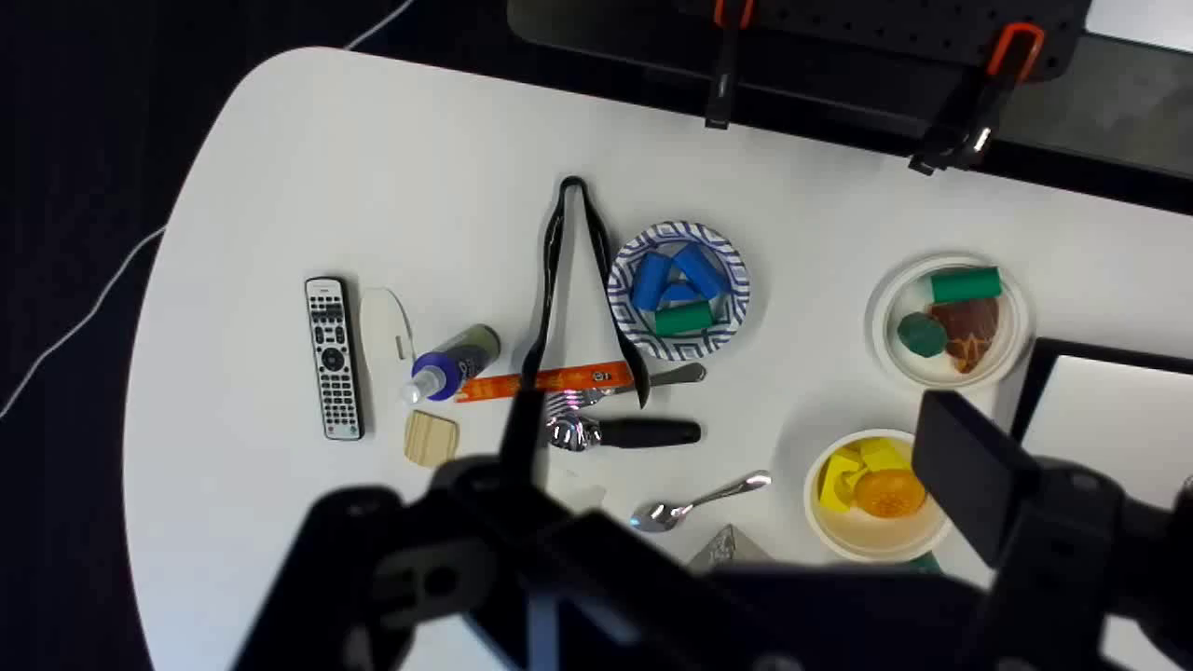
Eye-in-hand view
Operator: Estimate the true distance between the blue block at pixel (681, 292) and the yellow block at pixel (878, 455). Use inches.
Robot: About 10.7 in apart.
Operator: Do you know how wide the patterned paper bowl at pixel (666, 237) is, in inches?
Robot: Probably around 5.9 in.
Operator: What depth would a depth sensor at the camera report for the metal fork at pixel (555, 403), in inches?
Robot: Approximately 32.2 in.
